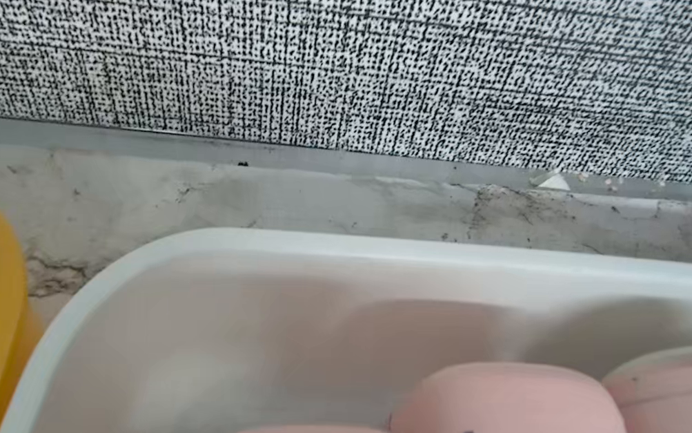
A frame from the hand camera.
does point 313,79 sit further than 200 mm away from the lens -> Yes
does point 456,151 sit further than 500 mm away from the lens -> No
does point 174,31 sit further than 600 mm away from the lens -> No
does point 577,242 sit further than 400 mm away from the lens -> No
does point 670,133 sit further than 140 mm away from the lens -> Yes
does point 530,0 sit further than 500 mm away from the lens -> No
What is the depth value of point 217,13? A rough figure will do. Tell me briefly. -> Judging by eye, point 217,13 is 238 mm from the camera.
